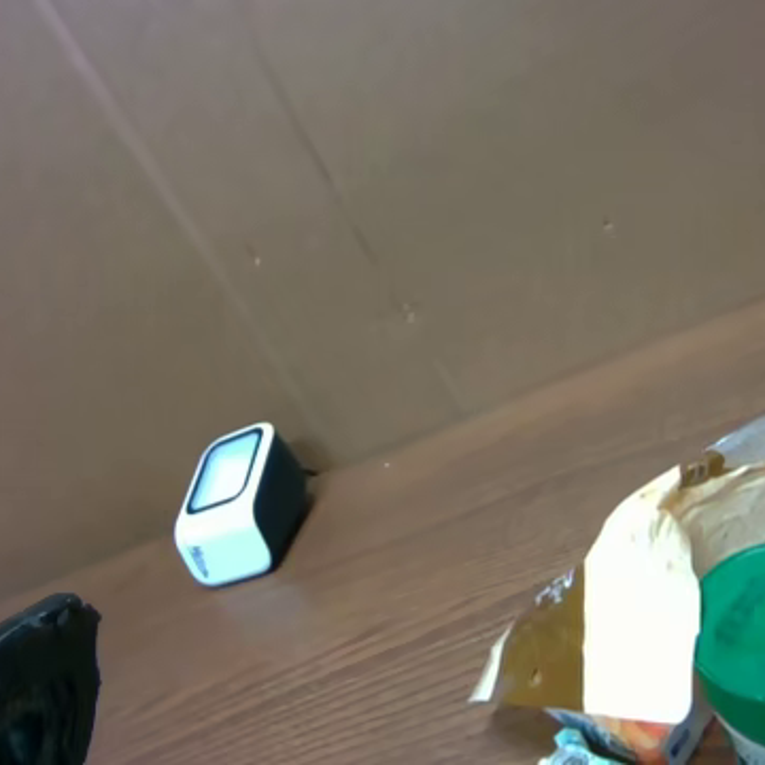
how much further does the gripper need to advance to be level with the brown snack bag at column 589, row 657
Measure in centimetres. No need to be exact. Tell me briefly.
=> 11 cm more.
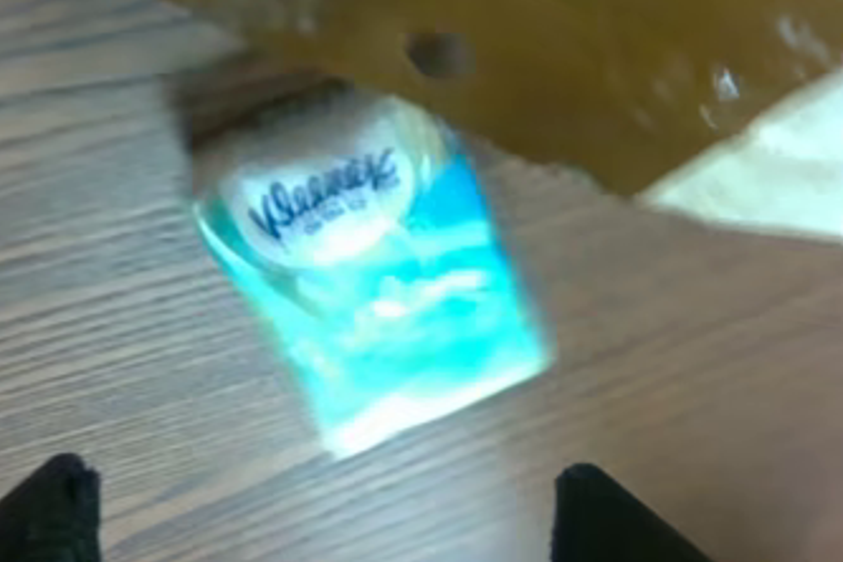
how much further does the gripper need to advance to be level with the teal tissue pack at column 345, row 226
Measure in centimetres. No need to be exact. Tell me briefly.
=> 6 cm more.
